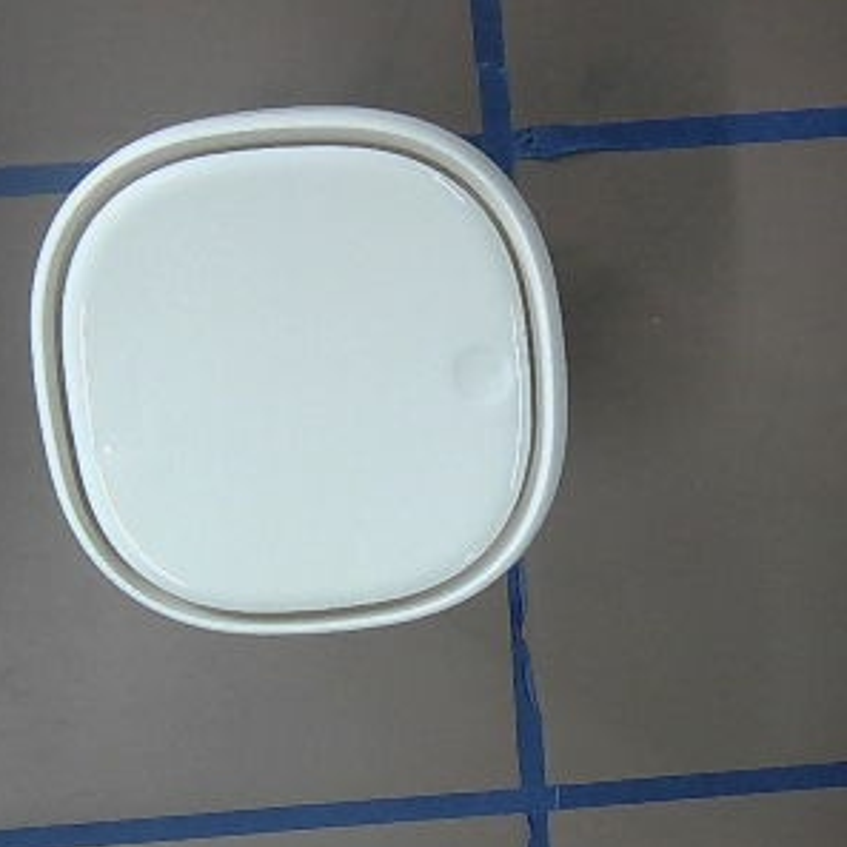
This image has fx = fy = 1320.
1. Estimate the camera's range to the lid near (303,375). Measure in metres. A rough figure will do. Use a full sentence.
In camera coordinates, the lid near (303,375) has a depth of 0.33 metres.
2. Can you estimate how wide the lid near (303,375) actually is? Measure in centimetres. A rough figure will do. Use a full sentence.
Side to side, the width of the lid near (303,375) is about 13 centimetres.
